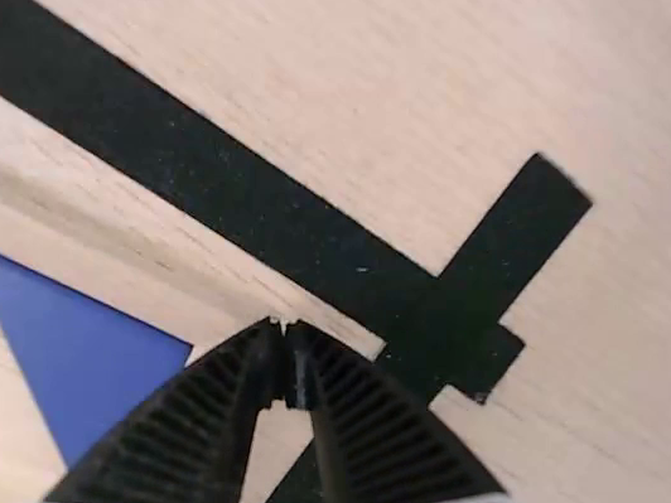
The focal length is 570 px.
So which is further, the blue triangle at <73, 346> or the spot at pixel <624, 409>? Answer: The farther one is the spot at pixel <624, 409>.
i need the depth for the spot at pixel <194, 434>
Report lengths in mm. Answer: Roughly 93 millimetres from the viewpoint.
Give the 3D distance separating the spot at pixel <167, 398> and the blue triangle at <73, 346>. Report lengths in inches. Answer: roughly 1.4 inches
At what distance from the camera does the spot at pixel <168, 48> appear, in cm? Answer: It's about 11.2 centimetres away.
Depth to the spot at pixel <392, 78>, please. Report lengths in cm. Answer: Around 11.8 centimetres.
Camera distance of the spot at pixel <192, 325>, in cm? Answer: Close to 12.4 centimetres.
